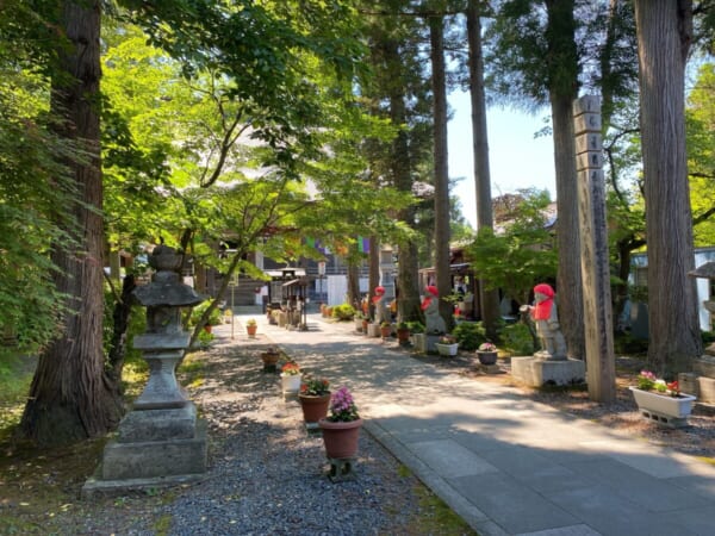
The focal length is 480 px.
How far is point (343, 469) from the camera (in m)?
4.641
